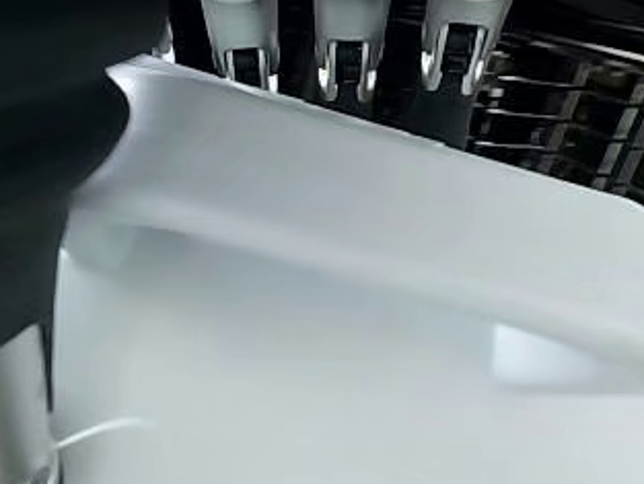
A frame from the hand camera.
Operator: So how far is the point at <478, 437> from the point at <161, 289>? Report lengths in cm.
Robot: 5.6 centimetres.
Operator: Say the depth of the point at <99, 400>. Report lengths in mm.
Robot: 104 millimetres.
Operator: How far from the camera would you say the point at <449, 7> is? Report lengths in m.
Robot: 0.126 metres.
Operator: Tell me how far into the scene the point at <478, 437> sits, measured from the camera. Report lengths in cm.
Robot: 10.8 centimetres.
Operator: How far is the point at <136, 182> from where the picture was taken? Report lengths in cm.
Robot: 8.4 centimetres.
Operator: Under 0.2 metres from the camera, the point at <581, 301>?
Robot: Yes.
